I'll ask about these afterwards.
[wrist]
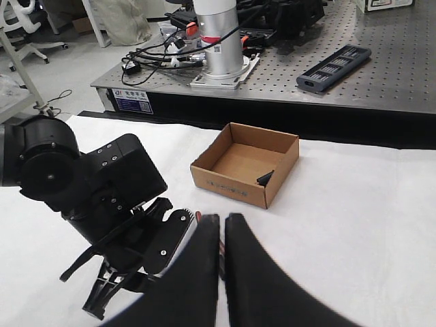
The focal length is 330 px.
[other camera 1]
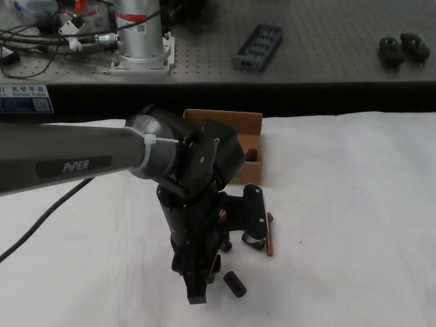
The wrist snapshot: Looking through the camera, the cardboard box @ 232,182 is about 1.8 feet away.
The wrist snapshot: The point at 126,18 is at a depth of 11.0 feet.
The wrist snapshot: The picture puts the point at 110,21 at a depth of 11.0 feet.
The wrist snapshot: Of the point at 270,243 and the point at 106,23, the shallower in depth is the point at 270,243.
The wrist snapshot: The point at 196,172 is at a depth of 1.9 feet.
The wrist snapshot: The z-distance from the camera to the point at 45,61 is 11.6 feet.
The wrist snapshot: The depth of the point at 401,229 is 1.6 feet.
